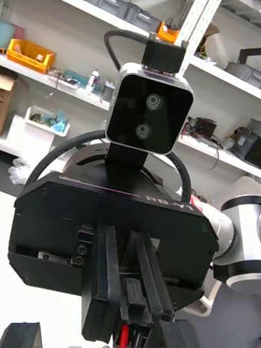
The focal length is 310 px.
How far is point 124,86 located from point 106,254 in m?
0.094

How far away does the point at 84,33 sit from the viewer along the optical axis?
96.39 inches

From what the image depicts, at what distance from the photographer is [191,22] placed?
87.05 inches

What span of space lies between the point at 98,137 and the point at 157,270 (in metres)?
0.110

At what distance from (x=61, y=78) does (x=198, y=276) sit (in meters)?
2.437

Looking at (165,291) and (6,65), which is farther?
(6,65)

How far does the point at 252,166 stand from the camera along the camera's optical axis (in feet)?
8.963

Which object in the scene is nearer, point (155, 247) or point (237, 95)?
point (155, 247)

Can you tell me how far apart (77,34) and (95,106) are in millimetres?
572

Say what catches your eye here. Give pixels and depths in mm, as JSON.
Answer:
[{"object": "plug", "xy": [134, 308], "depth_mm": 112}]

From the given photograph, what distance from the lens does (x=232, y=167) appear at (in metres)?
2.923

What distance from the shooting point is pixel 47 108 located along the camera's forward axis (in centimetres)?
257.8

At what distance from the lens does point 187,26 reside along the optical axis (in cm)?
221.9

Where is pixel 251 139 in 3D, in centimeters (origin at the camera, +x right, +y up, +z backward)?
(103.3, 29.3, -272.2)

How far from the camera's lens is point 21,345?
0.086 metres

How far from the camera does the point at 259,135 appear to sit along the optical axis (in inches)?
105.19

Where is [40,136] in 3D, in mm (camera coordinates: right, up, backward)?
(-727, 304, -2442)

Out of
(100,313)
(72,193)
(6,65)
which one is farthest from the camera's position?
(6,65)
